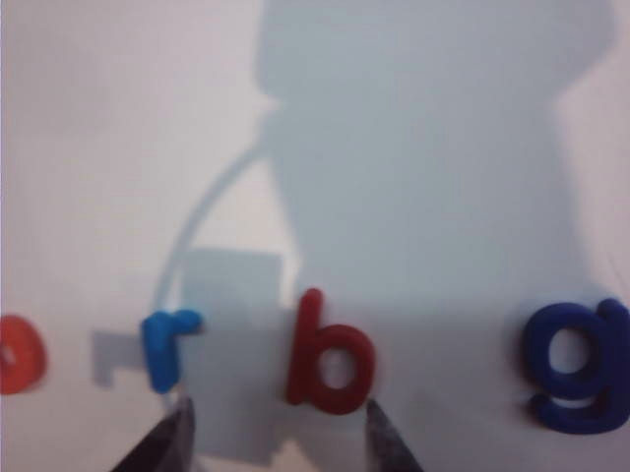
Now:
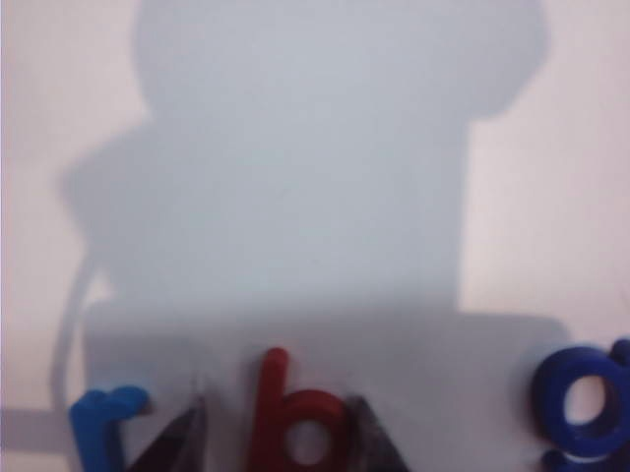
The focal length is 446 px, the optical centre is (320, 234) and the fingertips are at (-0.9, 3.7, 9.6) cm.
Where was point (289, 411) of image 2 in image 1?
[322, 340]
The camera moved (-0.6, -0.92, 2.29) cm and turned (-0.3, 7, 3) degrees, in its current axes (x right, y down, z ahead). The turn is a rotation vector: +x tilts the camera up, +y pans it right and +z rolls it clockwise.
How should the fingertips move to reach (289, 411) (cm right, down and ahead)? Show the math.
In image 1: (322, 340)
Lens distortion: small
Without the rotation = (322, 340) rotated by (0.3, -7, -3) degrees = (273, 339)
Disparity in y = 339 - 411 = -72 px
Pixels from centre = 339 - 234 = 105 px
Depth = (focal length × move down - pixels from centre × move ahead) / disparity = (446 × (-0.92) - 105 × 2.29) / (-72) = (-410.32 - 240.45) / (-72) = -650.77 / (-72) = 9.0 cm
Right of the camera = (x - centre x) × depth / focal length = (289 - 320) × 9.0 / 446 = -0.6 cm
Down from the camera = (y - centre y) × depth / focal length = (411 - 234) × 9.0 / 446 = 3.6 cm
From the fingertips = (right, down, depth) - fingertips = (-0.6, 3.6, 9.0) - (-0.9, 3.7, 9.6) = (0.3, -0.1, -0.6) cm
Between the fingers? yes
